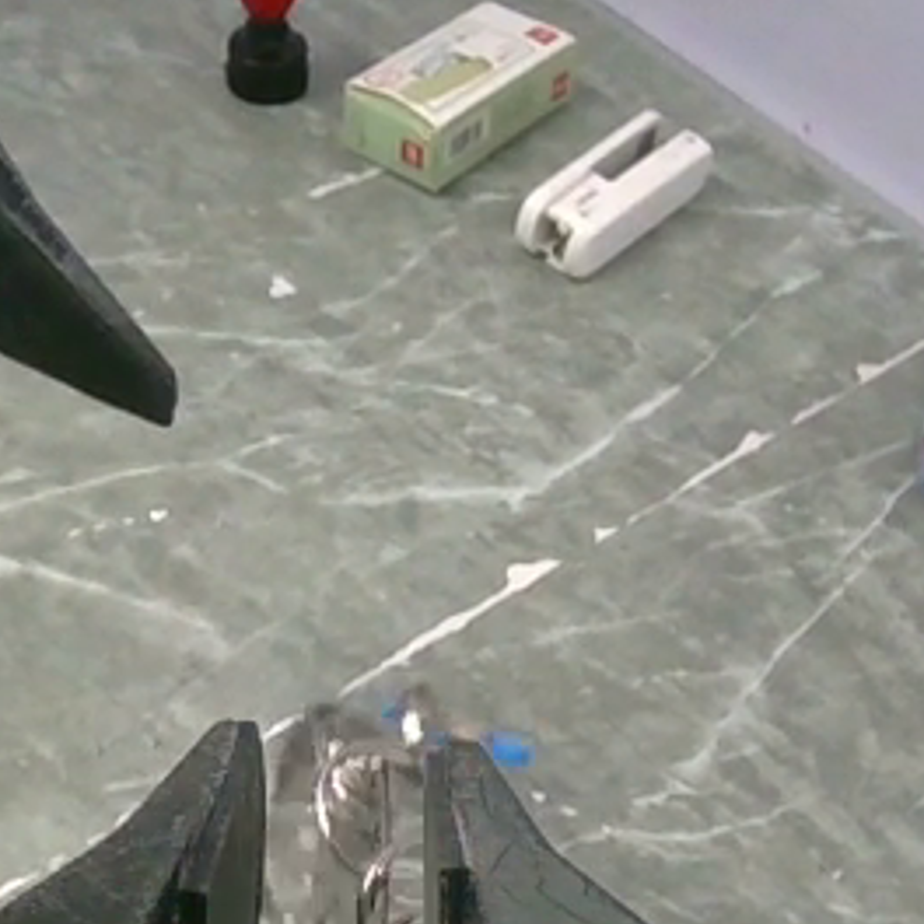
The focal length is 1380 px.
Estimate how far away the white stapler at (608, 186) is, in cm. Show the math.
Physical size ≈ 4.4 cm
Edges: (585, 156), (644, 234)
Size in pixels = √((644 - 585)² + (234 - 156)²) = 98 px
Depth = focal length × physical size / size in pixels = 1380 × 4.4 / 98 = 62.0 cm
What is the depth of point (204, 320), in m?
0.571
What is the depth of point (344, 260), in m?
0.601
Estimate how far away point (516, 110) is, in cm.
65.2
